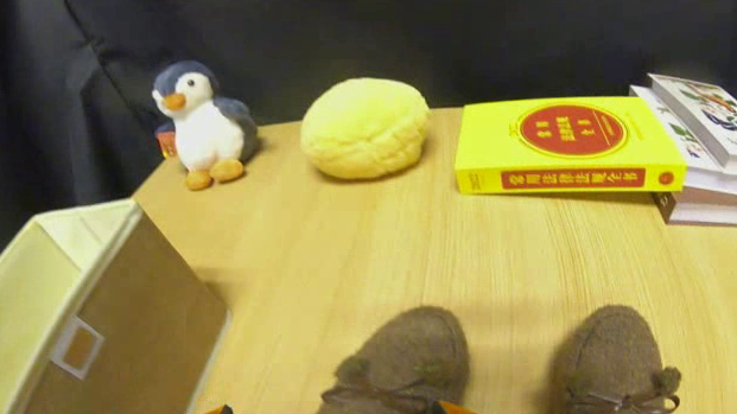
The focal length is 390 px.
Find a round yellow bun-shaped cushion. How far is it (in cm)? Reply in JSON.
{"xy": [364, 128], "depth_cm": 43.0}
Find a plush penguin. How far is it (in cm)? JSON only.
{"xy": [202, 123], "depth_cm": 54.4}
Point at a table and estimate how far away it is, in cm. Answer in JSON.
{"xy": [391, 252], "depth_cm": 39.6}
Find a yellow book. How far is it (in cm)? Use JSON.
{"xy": [567, 145], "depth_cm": 35.2}
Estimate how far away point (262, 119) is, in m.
0.832
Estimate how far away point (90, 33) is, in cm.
69.8
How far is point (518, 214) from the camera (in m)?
0.375
